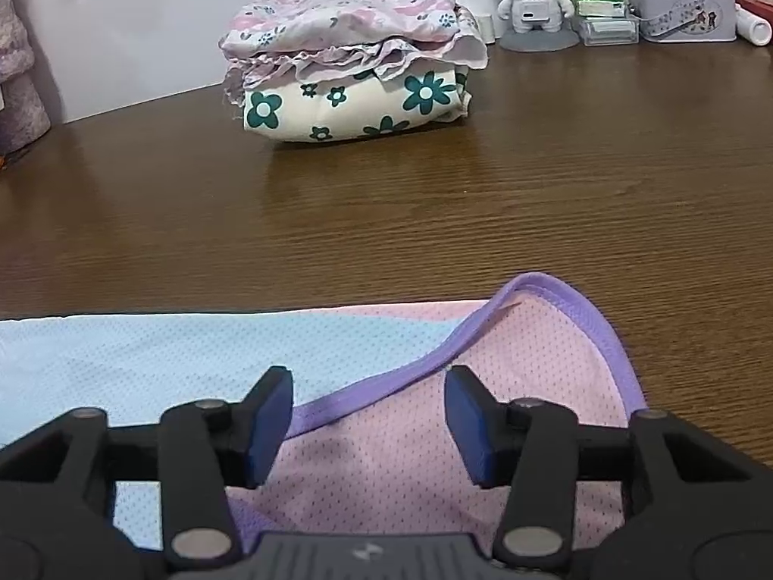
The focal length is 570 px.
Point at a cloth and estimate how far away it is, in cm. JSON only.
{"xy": [363, 105], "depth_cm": 35.6}
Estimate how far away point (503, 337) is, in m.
0.204
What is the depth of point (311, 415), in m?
0.184
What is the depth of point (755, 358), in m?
0.182
